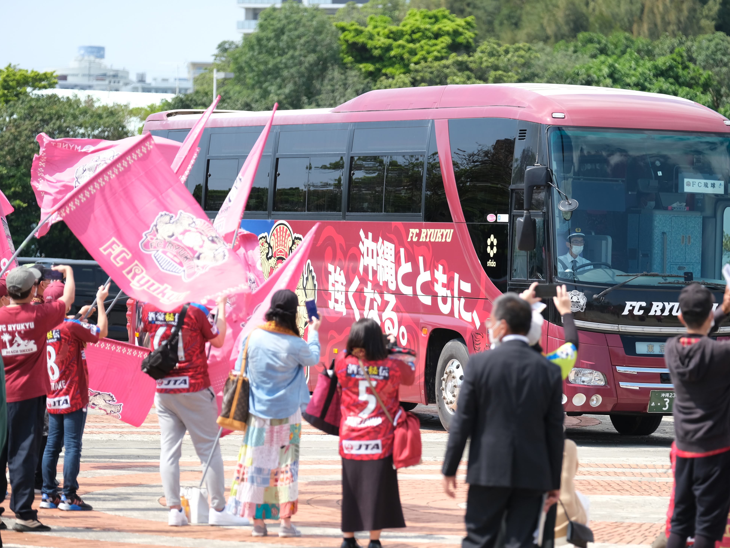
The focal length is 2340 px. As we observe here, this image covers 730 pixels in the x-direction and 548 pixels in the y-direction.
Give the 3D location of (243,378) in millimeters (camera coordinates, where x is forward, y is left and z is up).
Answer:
(16287, 849, -731)

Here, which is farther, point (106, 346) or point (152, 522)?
point (106, 346)

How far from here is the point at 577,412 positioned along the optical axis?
2630cm

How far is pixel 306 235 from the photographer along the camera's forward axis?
1129 inches

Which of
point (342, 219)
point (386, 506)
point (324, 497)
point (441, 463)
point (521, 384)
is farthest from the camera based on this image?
point (342, 219)

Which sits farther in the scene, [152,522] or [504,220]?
[504,220]

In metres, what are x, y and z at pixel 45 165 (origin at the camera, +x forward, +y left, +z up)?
(21.91, 3.00, 1.01)

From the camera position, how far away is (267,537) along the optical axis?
636 inches

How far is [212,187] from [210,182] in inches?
5.0

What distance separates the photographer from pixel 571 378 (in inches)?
1016

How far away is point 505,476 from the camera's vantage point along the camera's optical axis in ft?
37.3

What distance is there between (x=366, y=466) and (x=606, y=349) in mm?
11304

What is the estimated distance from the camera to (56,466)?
783 inches

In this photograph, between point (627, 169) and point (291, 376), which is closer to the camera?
point (291, 376)

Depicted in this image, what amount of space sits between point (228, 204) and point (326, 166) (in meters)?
12.4

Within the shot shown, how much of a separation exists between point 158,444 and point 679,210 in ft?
21.1

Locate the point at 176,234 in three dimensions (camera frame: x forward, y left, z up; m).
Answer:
(16.41, 1.32, 0.28)

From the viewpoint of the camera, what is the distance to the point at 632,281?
25.7 meters

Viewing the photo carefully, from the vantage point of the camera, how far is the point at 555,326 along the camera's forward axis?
26034 millimetres

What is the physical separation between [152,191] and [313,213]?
51.6ft

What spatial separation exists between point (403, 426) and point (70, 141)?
27.2 ft

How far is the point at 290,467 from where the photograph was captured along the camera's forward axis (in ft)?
53.5

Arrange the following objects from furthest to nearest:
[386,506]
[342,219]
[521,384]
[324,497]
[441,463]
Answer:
[342,219]
[441,463]
[324,497]
[386,506]
[521,384]
